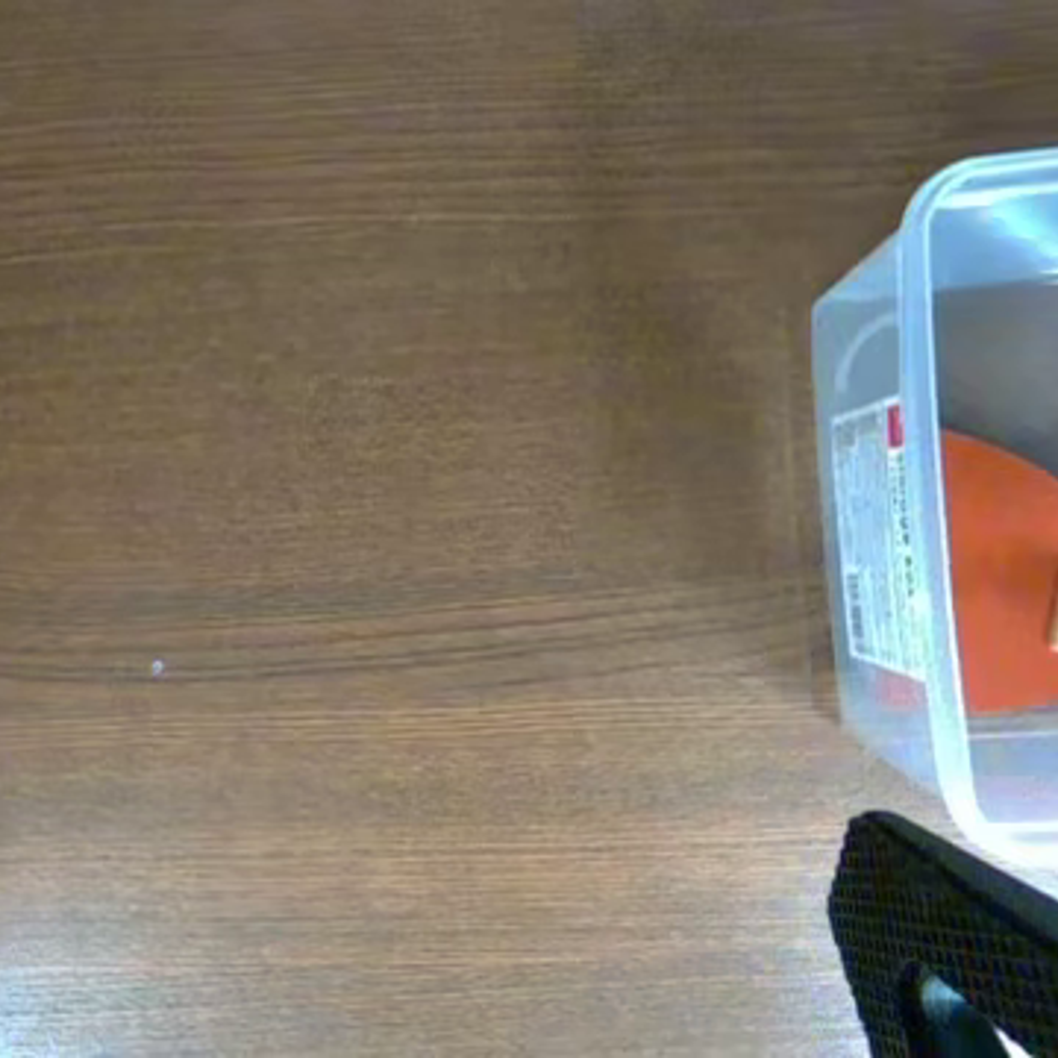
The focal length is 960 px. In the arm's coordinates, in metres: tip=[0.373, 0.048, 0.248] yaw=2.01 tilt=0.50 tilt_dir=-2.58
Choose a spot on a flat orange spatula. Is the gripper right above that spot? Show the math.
Flat orange spatula: pixel (1015, 574)
Going straight down, the gripper lands at: (435, 650)
Gap right in the picture: about 0.203 m
Gap up in the picture: about 0.030 m
Picture right, in the arm's axes = (cos(yaw), sin(yaw)) = (cos(2.01), sin(2.01)) = (-0.425, 0.905)
Picture up, in the arm's axes = (-sin(yaw), cos(yaw)) = (-0.905, -0.425)
Move = gap right * picture right + gap up * picture up = 0.203 * (-0.425, 0.905) + 0.030 * (-0.905, -0.425) = (-0.113, 0.171) m
New position = tip + move = (0.373, 0.048) + (-0.113, 0.171) = (0.260, 0.219) m
Distance to move = sqrt((-0.113)^2 + 0.171^2) = 0.205 m
Lined up (within 0.02 m)? 0.205 >= 0.02, so no
